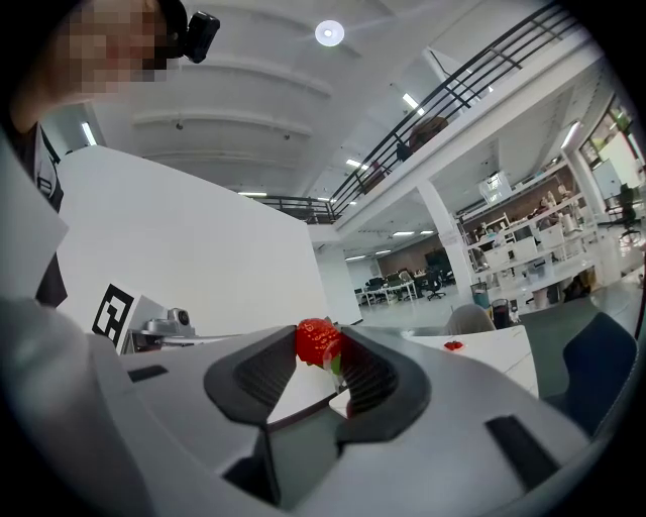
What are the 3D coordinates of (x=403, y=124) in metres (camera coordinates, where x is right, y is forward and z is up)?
(1.585, 2.222, 2.546)

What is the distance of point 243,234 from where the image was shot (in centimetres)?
129.4

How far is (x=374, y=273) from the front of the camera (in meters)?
6.66

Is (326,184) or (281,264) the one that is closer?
(281,264)

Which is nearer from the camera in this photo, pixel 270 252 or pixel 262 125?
pixel 270 252

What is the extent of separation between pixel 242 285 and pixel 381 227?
4.39m

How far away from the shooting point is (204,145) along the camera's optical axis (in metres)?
3.43

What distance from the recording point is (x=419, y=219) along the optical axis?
4.60 metres

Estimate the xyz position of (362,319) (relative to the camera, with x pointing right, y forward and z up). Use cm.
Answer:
(139.2, 487.0, -219.6)

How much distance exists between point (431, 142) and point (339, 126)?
2.81 meters

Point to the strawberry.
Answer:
(318, 342)

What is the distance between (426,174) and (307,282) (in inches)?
95.26

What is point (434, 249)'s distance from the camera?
19.430 ft

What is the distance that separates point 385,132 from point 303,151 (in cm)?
318.2

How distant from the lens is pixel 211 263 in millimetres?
1042

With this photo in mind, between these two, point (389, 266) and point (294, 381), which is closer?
point (294, 381)

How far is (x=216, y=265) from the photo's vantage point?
106.0cm

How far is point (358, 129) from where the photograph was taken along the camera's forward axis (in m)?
4.42
